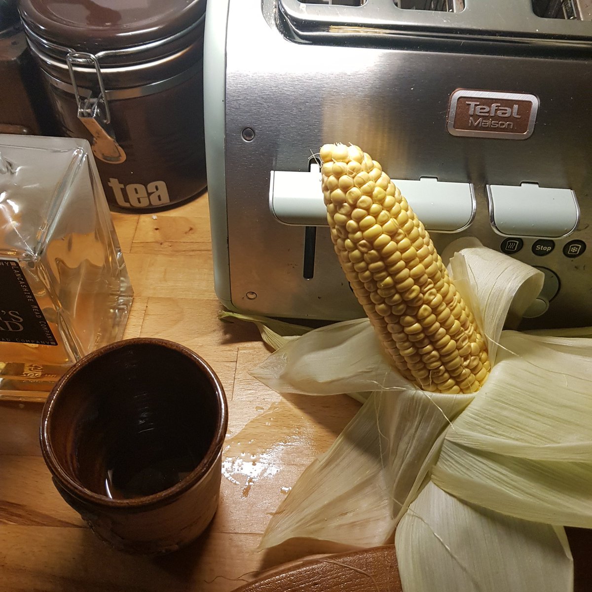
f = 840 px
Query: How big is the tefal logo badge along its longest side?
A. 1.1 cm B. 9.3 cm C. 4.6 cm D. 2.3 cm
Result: C
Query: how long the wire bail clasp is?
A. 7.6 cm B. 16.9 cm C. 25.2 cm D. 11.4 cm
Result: A
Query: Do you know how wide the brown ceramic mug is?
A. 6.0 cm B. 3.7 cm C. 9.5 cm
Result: C
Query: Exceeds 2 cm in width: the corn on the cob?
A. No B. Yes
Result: B
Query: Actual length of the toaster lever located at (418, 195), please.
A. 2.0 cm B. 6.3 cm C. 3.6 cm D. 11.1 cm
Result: D
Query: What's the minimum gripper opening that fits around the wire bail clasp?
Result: 2.0 cm
